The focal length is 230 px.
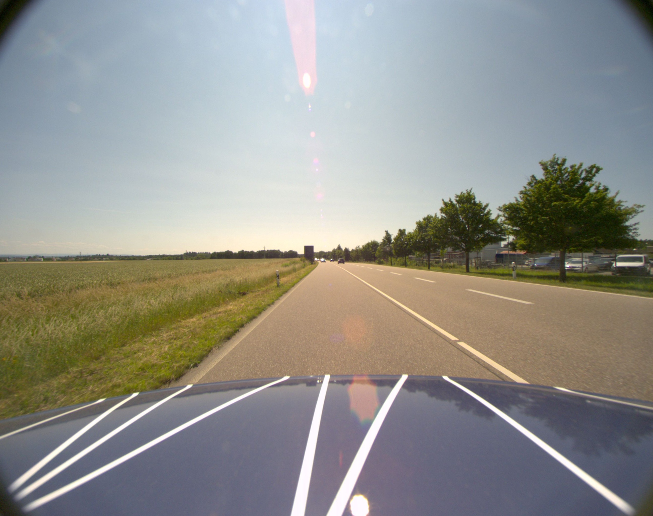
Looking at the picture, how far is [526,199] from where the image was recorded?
1451cm

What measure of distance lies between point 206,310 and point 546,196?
791 inches

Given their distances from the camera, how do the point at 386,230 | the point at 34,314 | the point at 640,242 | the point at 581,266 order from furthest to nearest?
the point at 386,230 → the point at 581,266 → the point at 640,242 → the point at 34,314

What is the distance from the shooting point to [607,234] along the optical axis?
45.2 feet

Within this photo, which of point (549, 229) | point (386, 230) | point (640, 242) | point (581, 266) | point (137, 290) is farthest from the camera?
point (386, 230)

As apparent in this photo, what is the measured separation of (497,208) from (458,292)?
1113 centimetres

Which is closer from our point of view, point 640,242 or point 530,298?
point 530,298

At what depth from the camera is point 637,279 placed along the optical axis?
1728cm

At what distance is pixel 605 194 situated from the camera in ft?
41.1

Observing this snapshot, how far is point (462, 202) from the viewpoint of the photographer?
2383cm

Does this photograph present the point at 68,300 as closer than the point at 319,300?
No

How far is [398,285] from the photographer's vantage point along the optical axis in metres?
13.1

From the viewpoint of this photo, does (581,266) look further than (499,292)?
Yes

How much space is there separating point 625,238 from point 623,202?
12.6ft

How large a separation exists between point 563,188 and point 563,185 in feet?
2.72

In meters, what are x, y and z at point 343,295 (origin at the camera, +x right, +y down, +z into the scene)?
(0.68, 1.53, 9.94)

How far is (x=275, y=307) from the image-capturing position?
815 cm

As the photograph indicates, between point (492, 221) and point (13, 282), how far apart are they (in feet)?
131

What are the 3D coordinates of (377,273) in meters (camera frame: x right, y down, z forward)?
(4.61, 1.26, 21.49)

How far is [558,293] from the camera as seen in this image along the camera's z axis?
29.5 ft

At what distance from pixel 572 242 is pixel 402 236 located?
30433 mm

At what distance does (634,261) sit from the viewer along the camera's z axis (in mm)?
18471

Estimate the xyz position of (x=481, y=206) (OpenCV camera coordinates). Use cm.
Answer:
(1536, -535, 2296)
